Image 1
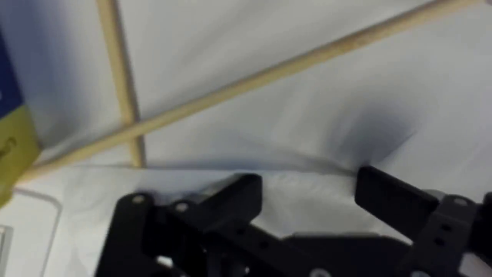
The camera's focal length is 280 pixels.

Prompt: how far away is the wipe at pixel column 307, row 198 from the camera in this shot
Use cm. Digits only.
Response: 15.7

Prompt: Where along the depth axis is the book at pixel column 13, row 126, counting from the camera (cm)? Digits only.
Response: 10.0

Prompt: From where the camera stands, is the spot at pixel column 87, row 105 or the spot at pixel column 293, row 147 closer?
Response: spot at pixel column 87, row 105

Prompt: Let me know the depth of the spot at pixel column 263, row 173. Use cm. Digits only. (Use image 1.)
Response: 14.5

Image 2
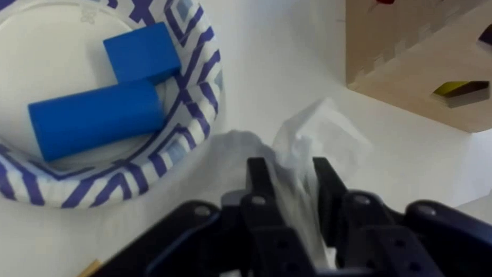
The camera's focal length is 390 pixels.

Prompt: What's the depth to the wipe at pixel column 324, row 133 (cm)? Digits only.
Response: 18.5

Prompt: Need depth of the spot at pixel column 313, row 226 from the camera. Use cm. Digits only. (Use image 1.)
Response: 16.8

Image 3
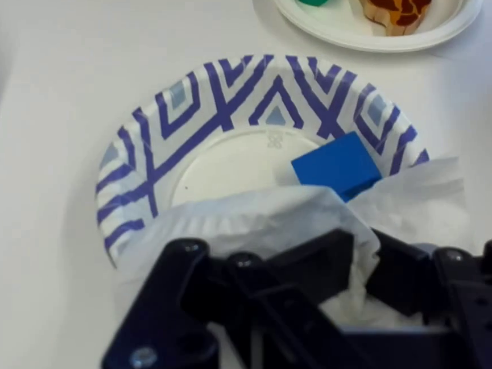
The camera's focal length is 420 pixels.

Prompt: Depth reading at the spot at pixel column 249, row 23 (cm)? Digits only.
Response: 29.8

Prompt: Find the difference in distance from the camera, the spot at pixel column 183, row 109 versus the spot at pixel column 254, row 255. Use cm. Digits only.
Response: 9.1

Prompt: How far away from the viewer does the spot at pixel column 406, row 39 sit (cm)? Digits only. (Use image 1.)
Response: 12.1

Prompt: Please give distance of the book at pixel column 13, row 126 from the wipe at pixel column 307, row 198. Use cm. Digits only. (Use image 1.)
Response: 13.5

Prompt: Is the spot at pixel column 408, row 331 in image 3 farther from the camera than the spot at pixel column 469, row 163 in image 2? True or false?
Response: False

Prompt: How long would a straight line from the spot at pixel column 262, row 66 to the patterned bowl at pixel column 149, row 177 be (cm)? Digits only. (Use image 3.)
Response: 8.1

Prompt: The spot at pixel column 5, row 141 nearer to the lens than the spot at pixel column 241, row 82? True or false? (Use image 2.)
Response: True

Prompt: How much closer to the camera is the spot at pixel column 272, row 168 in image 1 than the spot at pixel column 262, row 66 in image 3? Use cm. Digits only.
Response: 7.2

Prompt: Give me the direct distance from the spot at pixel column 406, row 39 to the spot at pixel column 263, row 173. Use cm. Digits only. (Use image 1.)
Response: 8.8

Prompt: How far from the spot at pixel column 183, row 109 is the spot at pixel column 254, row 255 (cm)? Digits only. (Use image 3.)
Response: 11.4

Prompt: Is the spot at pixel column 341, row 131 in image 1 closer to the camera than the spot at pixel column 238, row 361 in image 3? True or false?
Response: False

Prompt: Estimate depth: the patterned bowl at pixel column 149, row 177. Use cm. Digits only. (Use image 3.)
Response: 20.6

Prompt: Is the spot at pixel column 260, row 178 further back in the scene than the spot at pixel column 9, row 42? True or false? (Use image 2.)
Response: False

